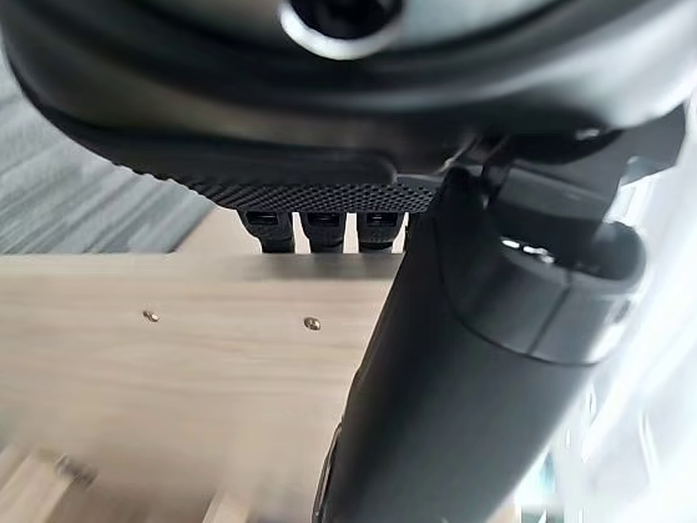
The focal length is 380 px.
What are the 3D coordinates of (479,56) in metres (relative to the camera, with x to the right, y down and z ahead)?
(0.016, -0.024, 0.045)

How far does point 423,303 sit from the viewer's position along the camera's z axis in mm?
64

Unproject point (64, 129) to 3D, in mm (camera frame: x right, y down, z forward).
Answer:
(-45, -21, 63)

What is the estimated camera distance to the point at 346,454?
0.089m

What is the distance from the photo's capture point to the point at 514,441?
0.067 metres

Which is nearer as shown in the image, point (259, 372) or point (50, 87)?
point (50, 87)

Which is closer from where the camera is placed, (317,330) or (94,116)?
(94,116)

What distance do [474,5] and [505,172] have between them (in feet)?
0.072

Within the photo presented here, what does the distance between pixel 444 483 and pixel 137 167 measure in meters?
0.085

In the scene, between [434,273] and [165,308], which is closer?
[434,273]

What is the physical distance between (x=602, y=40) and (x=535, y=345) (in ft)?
0.129

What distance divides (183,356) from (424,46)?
0.573ft

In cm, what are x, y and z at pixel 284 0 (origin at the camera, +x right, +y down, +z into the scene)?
(-0.7, -3.0, 4.4)

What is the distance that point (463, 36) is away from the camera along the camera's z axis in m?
0.045

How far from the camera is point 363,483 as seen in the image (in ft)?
0.279

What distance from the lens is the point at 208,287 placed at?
14.0cm

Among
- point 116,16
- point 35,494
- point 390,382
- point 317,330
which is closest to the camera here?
point 116,16

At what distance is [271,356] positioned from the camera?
16.1 centimetres

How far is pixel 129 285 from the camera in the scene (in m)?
0.151

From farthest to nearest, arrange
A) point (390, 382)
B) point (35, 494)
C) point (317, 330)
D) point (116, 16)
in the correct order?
1. point (35, 494)
2. point (317, 330)
3. point (390, 382)
4. point (116, 16)

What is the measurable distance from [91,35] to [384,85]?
0.119ft

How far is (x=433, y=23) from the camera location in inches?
1.72

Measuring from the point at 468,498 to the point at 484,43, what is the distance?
0.083 meters
